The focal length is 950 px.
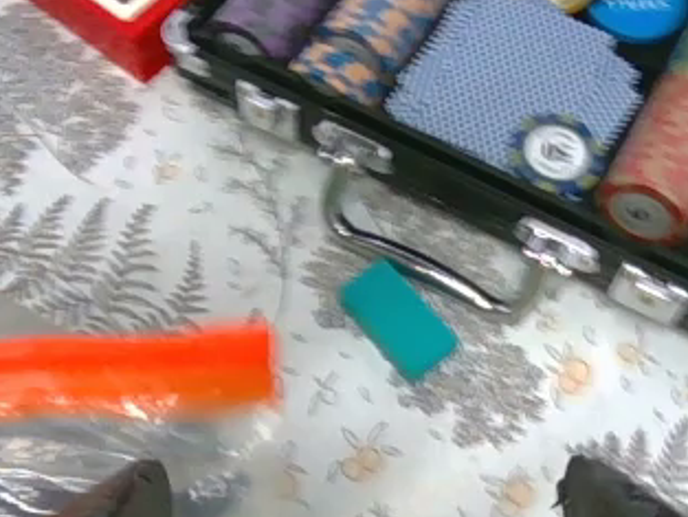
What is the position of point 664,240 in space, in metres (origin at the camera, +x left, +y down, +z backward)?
(-0.138, -0.007, -0.406)

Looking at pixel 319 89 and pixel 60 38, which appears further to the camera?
pixel 60 38

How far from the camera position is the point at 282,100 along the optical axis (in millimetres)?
419

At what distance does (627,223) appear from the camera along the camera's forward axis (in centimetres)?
40.7

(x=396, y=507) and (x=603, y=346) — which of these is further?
(x=603, y=346)

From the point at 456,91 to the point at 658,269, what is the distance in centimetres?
12.1

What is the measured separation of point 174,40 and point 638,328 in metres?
0.239

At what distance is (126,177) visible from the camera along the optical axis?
1.451 ft

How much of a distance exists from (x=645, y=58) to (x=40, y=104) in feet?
0.946

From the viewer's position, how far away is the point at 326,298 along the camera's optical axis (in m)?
0.412

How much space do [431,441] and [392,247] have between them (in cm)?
8.7

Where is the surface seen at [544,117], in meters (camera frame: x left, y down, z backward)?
(-0.089, -0.061, -0.425)

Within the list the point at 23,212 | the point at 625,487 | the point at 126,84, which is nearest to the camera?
the point at 625,487

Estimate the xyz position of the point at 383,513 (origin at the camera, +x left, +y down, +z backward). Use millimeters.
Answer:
(-16, 100, -365)

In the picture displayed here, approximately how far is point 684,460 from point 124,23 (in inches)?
12.22

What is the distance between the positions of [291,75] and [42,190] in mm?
124

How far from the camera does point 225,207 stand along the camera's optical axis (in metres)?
0.435

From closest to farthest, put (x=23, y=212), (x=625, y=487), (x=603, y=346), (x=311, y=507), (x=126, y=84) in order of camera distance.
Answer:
(x=625, y=487)
(x=311, y=507)
(x=603, y=346)
(x=23, y=212)
(x=126, y=84)

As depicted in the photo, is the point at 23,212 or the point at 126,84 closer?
the point at 23,212

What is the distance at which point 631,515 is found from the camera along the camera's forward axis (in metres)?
0.110

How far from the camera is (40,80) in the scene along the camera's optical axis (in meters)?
0.469

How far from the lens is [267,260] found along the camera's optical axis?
16.58 inches

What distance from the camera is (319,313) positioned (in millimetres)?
409
